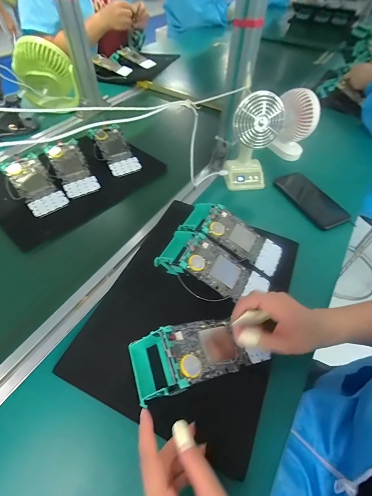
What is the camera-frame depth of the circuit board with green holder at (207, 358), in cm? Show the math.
Edges: (139, 405), (270, 353)
Actual span parallel to the image plane ≈ 18.0 cm
Apparent span = √((270 − 139)² + (405 − 353)²) = 141 px
Focal length ≈ 250 px
Depth = focal length × actual span ÷ apparent span = 250 × 18.0 ÷ 141 = 31.9 cm
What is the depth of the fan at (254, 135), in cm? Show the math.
Edges: (266, 90), (237, 191)
Actual span parallel to the image plane ≈ 20.7 cm
Apparent span = √((266 − 237)² + (191 − 90)²) = 105 px
Depth = focal length × actual span ÷ apparent span = 250 × 20.7 ÷ 105 = 49.3 cm
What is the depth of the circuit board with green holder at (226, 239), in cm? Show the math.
Edges: (190, 213), (279, 262)
Actual span parallel to the image plane ≈ 17.1 cm
Apparent span = √((279 − 190)² + (262 − 213)²) = 102 px
Depth = focal length × actual span ÷ apparent span = 250 × 17.1 ÷ 102 = 41.9 cm
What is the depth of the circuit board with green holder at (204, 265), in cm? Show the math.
Edges: (167, 246), (268, 289)
Actual span parallel to the image plane ≈ 16.5 cm
Apparent span = √((268 − 167)² + (289 − 246)²) = 110 px
Depth = focal length × actual span ÷ apparent span = 250 × 16.5 ÷ 110 = 37.5 cm
